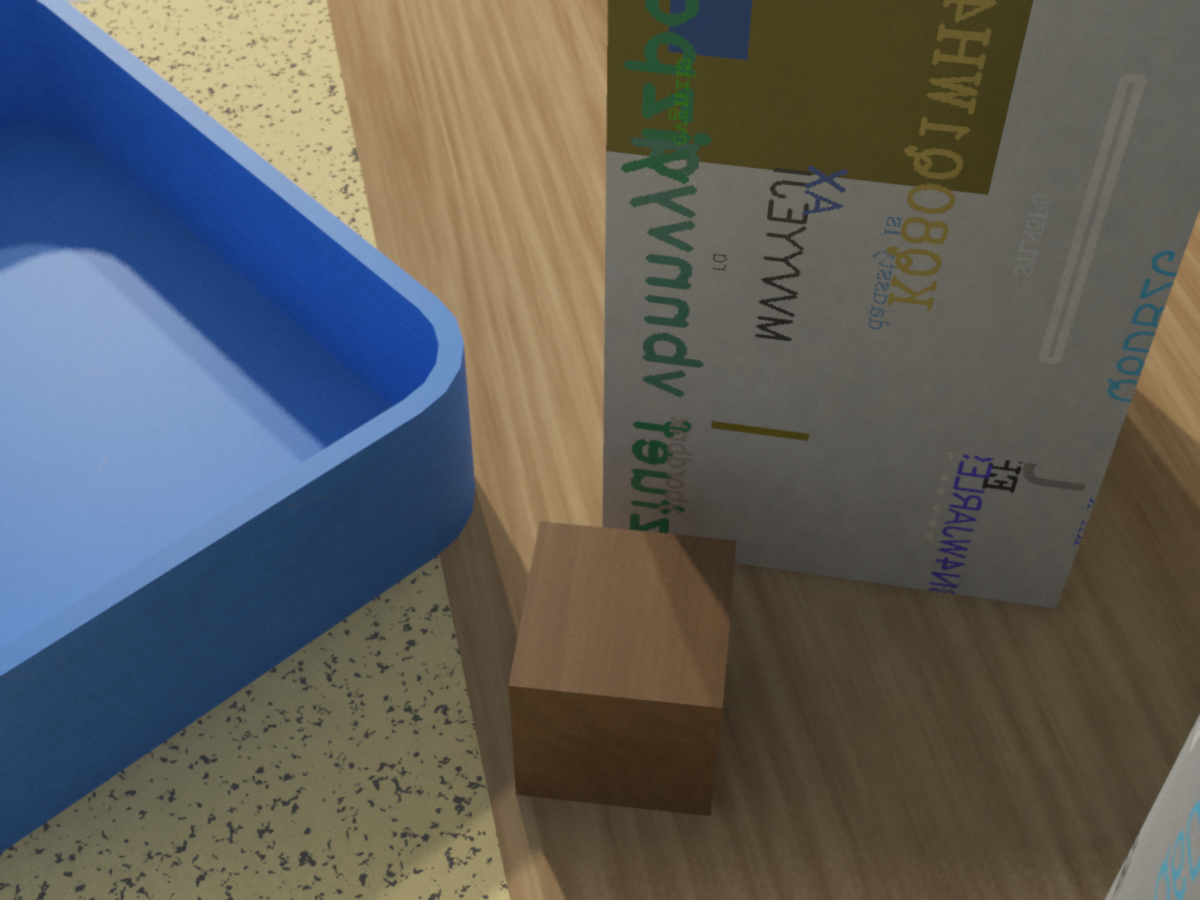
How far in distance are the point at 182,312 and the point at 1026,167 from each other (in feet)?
0.545

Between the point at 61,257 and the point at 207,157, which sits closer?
the point at 207,157

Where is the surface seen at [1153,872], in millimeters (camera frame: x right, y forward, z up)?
(42, 125, -32)

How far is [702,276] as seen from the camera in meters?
0.221

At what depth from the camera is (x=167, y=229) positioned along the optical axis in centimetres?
31.8

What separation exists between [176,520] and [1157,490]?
0.544ft

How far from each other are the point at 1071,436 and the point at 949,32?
6.9 centimetres

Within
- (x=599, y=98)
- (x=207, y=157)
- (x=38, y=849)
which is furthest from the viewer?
(x=599, y=98)

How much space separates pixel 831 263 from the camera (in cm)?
21.6

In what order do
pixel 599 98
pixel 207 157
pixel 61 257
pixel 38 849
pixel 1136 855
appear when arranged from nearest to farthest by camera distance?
pixel 1136 855 → pixel 38 849 → pixel 207 157 → pixel 61 257 → pixel 599 98

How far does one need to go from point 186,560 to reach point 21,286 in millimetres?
108

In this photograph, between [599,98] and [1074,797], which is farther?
[599,98]

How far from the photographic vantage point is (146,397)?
28.7 centimetres

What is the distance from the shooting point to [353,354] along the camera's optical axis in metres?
0.287

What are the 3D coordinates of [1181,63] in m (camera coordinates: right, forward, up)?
(0.066, 0.185, 0.044)

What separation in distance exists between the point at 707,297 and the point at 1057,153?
0.051 m

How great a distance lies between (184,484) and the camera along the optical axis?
27.4 cm

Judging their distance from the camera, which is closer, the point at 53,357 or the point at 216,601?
the point at 216,601

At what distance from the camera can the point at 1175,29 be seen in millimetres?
182

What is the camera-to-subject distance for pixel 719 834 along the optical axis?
0.767 ft

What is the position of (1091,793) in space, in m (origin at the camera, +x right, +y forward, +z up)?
(0.072, 0.239, -0.051)

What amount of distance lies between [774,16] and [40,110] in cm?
20.2

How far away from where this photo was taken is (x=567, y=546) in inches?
9.16
